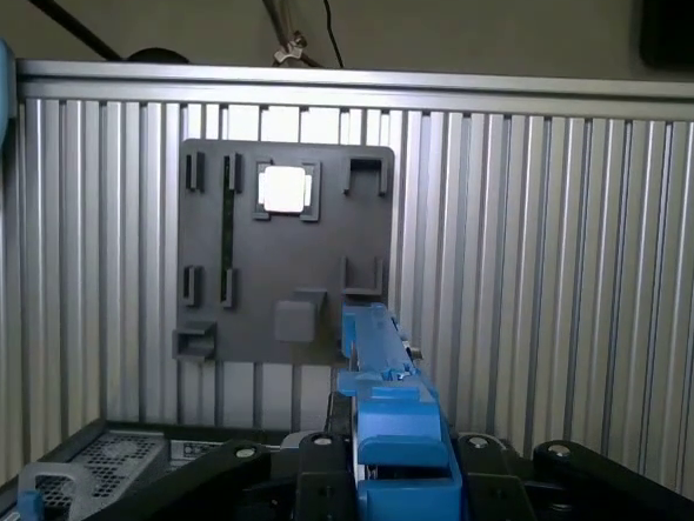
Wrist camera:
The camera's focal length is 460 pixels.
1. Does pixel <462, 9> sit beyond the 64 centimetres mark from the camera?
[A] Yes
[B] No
A
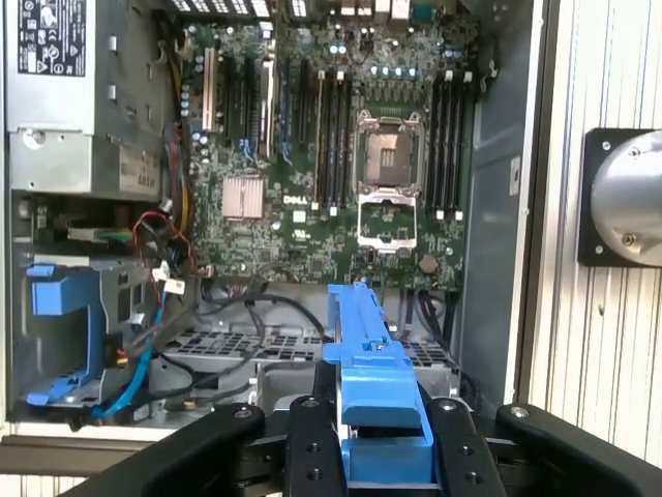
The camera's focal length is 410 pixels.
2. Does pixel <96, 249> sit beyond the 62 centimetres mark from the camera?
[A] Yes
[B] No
B
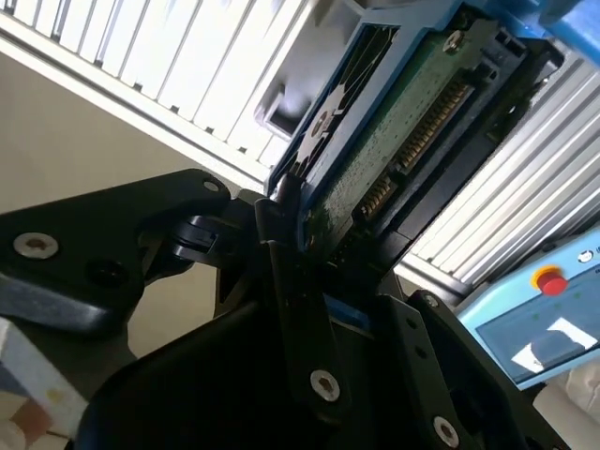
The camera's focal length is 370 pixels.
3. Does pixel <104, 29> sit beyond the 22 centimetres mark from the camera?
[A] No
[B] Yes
B
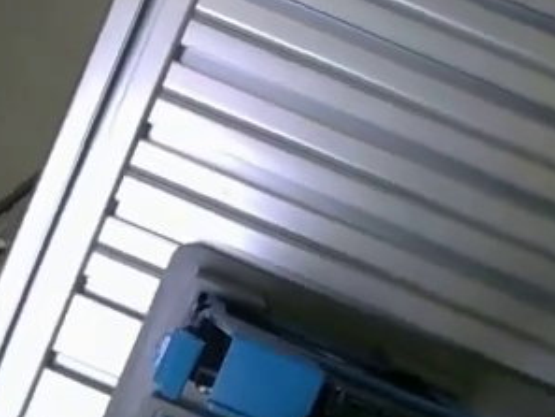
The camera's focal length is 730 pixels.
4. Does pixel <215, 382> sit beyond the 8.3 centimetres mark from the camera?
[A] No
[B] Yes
B
